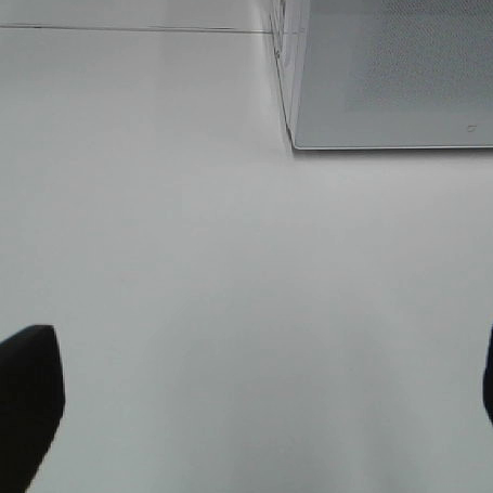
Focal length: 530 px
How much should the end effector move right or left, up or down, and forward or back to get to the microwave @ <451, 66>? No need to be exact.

16 centimeters right, 3 centimeters up, 39 centimeters forward

